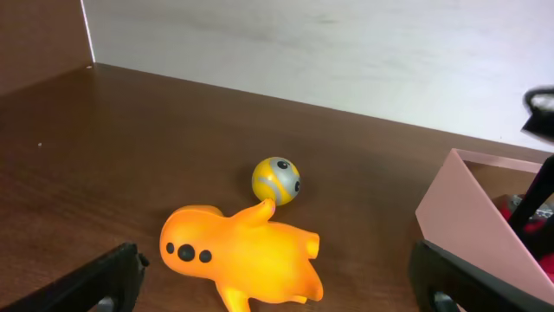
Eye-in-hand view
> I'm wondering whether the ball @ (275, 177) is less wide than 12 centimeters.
Yes
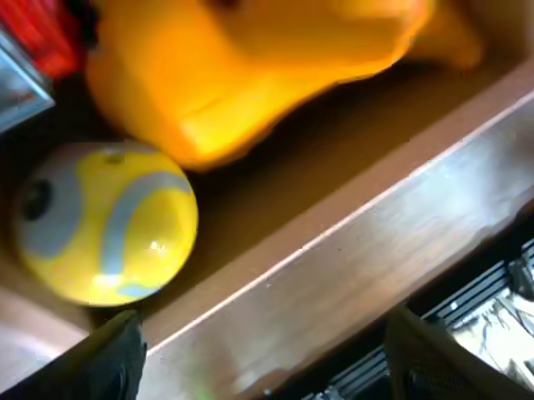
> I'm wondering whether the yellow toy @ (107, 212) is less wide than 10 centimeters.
Yes
